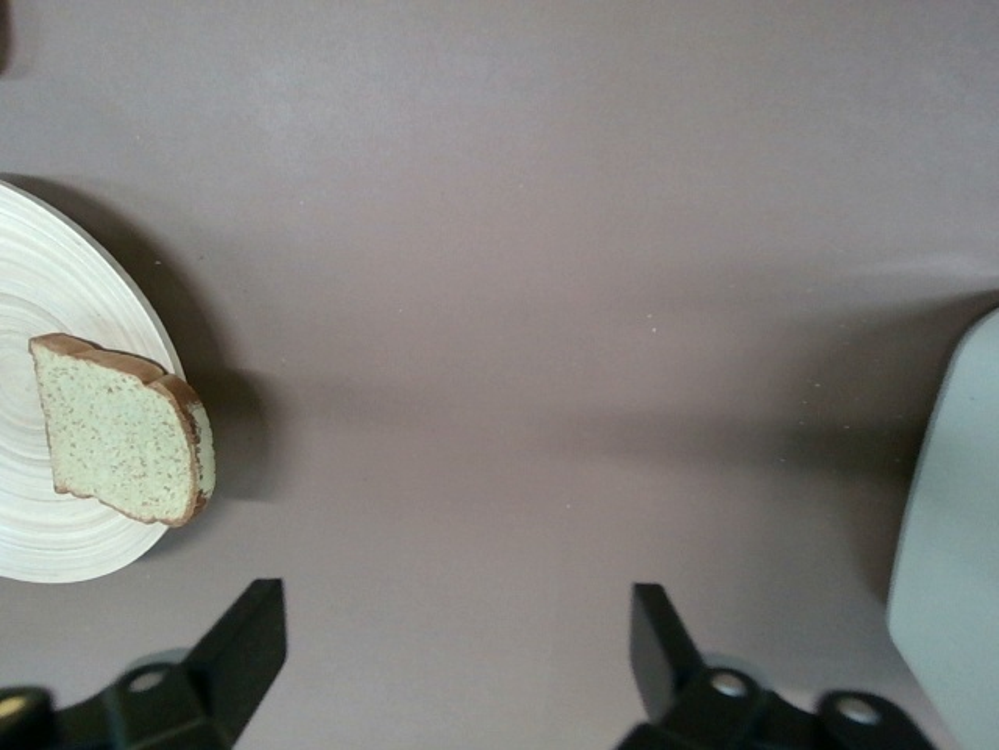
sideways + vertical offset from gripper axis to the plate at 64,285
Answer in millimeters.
270 left, 93 up
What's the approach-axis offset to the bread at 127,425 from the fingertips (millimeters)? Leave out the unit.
218
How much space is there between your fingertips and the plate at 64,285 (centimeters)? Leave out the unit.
37.1
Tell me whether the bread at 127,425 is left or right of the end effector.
left
